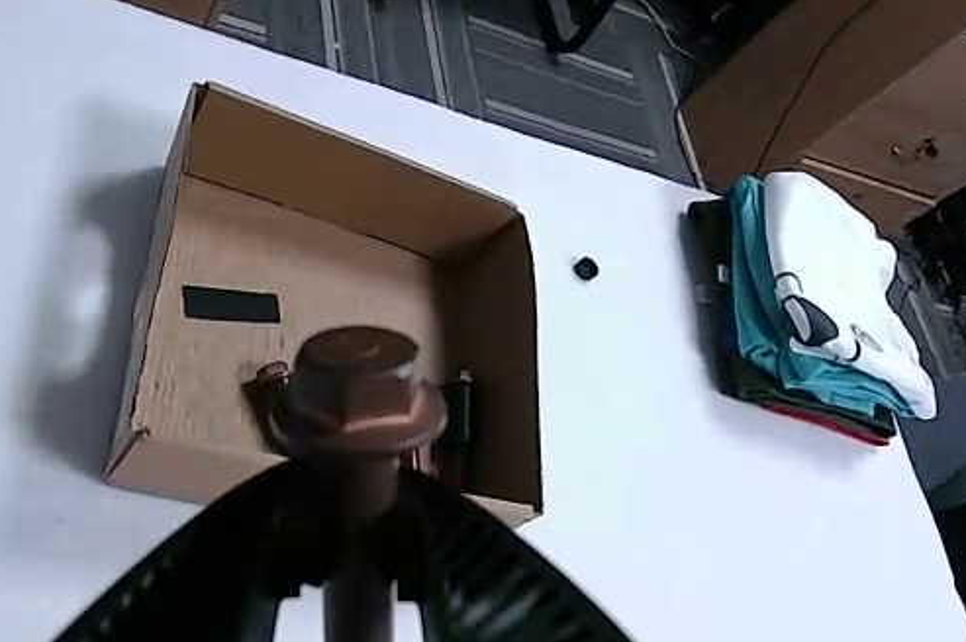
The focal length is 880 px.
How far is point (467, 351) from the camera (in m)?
0.521
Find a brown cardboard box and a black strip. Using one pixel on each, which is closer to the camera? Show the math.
Brown cardboard box: pixel (277, 204), depth ≈ 51.0 cm
Black strip: pixel (208, 302), depth ≈ 45.9 cm
Comparison: 45.9 < 51.0
Answer: black strip
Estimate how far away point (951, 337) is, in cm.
292.7
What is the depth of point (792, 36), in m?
2.570
